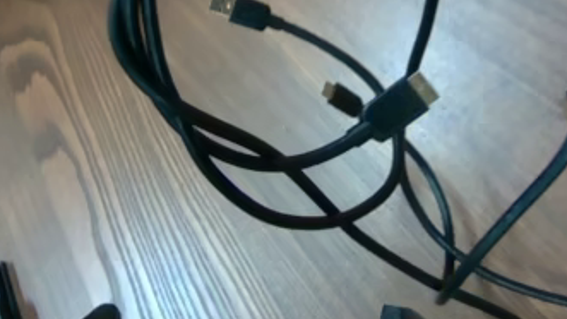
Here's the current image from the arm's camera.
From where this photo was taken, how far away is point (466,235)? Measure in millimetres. About 354 millimetres.
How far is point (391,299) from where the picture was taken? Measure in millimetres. Maybe 365 millimetres.
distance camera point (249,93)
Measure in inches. The depth is 18.8 inches.
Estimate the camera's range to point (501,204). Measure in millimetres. 350 millimetres or so.
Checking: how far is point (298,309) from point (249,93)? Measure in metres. approx 0.185 metres
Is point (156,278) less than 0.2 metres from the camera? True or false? false
